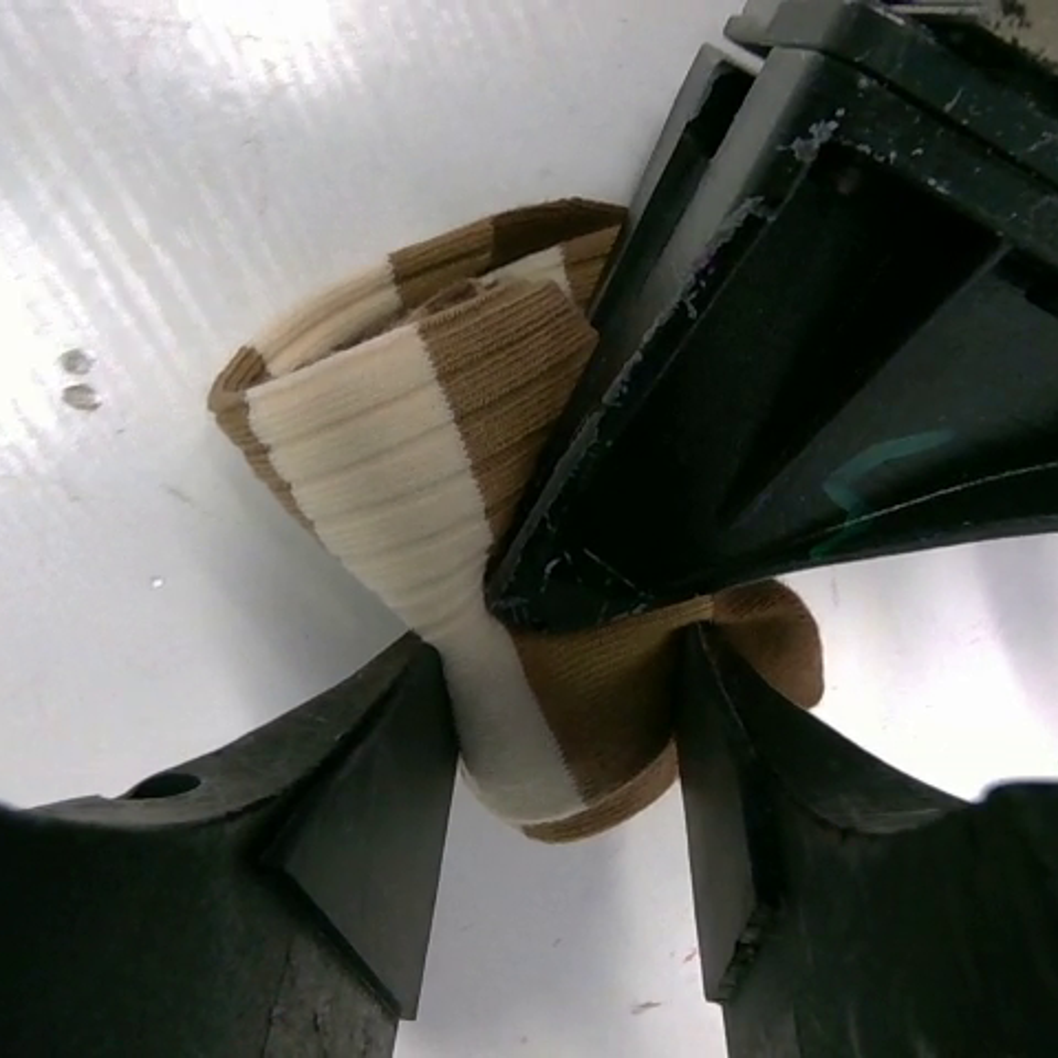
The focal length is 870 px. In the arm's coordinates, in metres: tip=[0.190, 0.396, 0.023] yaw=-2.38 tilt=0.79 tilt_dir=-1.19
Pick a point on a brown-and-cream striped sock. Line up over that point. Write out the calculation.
Brown-and-cream striped sock: pixel (395, 452)
Going straight down, the gripper lands at: (569, 632)
Error right in the image ≈ -0.030 m
Error up in the image ≈ 0.033 m
Image right, in the arm's axes = (cos(yaw), sin(yaw)) = (cos(-2.38), sin(-2.38)) = (-0.724, -0.690)
Image up, in the arm's axes = (-sin(yaw), cos(yaw)) = (0.690, -0.724)
Move = error right × image right + error up × image up = -0.030 × (-0.724, -0.690) + 0.033 × (0.690, -0.724) = (0.044, -0.003) m
Goal = tip + move = (0.190, 0.396) + (0.044, -0.003) = (0.234, 0.393) m
Distance to move = √(0.044² + (-0.003)²) = 0.044 m
Lined up to begin with (within 0.02 m)? 0.044 ≥ 0.02, so no
